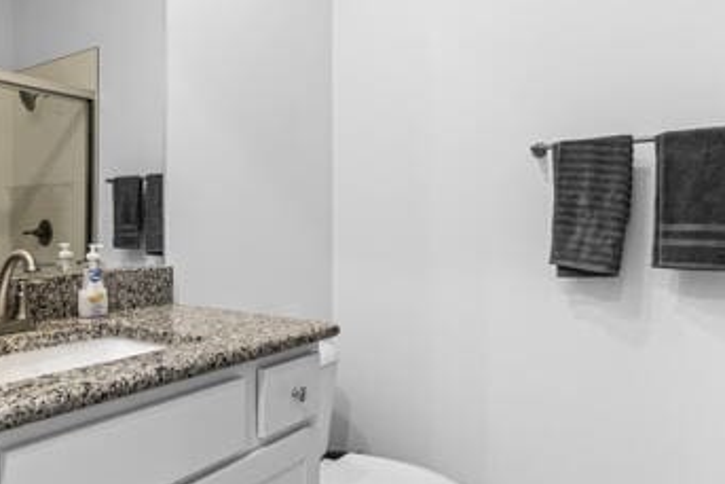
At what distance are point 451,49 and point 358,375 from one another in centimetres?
119

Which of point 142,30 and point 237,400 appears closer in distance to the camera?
point 237,400

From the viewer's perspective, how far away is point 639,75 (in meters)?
1.81

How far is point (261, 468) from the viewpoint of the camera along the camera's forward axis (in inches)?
47.3

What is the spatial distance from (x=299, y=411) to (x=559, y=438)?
98cm

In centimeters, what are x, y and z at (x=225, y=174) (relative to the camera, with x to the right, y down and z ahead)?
(-43, -21, 189)

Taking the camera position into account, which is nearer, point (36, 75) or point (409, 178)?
point (36, 75)

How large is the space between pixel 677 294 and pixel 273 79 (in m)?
1.35

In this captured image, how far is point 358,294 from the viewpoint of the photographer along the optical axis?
2.30m

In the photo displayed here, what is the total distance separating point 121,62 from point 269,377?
928 mm

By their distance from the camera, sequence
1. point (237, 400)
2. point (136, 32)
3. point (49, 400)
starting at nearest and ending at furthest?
point (49, 400), point (237, 400), point (136, 32)

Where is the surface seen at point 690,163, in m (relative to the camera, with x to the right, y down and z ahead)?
(0.80, -0.20, 1.66)

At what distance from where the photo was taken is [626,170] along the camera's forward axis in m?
1.76

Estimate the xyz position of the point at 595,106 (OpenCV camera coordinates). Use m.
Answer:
(0.66, -0.39, 1.87)

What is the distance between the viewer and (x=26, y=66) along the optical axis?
1.32 m

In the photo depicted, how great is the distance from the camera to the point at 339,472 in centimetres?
177

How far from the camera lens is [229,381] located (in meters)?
1.13

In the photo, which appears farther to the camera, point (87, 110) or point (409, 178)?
point (409, 178)

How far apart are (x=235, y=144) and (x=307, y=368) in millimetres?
864

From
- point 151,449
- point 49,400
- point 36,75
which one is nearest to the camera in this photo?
point 49,400

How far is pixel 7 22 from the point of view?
1277mm

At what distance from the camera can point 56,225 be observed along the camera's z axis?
1388 millimetres

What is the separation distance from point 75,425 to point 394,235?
4.86ft
